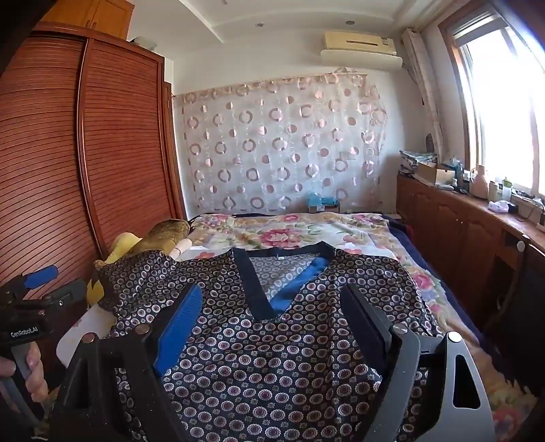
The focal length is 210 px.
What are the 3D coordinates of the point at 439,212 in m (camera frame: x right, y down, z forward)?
(1.279, -0.156, 1.226)

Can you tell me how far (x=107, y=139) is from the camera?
0.747 m

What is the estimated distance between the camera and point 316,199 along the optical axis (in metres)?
2.043

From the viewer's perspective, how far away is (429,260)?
4.421 ft

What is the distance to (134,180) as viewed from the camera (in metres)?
1.001

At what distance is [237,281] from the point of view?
0.411 m

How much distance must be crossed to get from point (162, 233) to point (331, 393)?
0.560m

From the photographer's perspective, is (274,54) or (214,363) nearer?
(214,363)

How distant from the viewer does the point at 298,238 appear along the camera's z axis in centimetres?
119.0

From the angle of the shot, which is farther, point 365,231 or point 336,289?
point 365,231

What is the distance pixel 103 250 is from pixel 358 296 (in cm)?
109.9

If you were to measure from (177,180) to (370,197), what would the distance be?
2115 mm

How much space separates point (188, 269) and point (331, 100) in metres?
2.071

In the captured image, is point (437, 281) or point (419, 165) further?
point (419, 165)

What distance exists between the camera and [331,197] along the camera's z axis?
82.88 inches

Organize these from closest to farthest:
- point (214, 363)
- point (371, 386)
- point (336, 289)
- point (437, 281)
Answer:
1. point (371, 386)
2. point (214, 363)
3. point (336, 289)
4. point (437, 281)

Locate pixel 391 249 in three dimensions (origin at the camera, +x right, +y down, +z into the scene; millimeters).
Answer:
(619, 86, 959)

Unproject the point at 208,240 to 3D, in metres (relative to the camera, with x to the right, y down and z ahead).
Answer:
(-0.378, 0.045, 1.216)

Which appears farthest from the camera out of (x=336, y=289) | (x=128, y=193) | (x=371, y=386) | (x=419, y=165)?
(x=419, y=165)

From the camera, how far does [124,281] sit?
0.352 m

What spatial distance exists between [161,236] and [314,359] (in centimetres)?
49.6

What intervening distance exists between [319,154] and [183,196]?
1.613 meters

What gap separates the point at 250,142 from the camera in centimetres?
202.7
